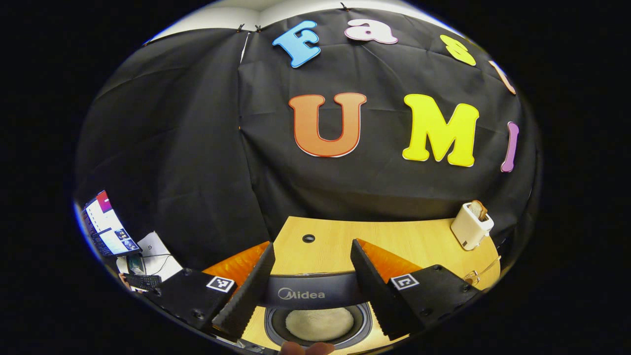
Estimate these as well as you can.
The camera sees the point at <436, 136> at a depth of 0.418 m.
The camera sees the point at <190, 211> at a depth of 0.556 m.
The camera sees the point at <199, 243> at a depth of 0.600 m.
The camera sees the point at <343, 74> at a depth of 0.480 m.
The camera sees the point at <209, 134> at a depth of 0.569 m.
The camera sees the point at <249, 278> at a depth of 0.077 m.
